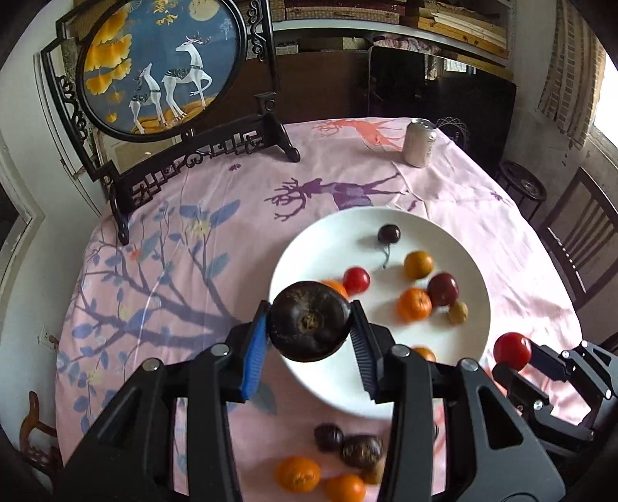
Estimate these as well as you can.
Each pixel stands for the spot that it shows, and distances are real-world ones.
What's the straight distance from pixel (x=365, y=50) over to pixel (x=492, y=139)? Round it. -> I'd say 92 centimeters.
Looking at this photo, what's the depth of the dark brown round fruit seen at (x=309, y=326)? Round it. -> Close to 11 centimeters.
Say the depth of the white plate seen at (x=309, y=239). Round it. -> About 29 centimeters from the camera.
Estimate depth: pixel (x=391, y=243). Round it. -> I'd say 29 centimeters.
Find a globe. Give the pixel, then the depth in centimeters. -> I don't see the globe anywhere in the frame.
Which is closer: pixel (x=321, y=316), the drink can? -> Pixel (x=321, y=316).
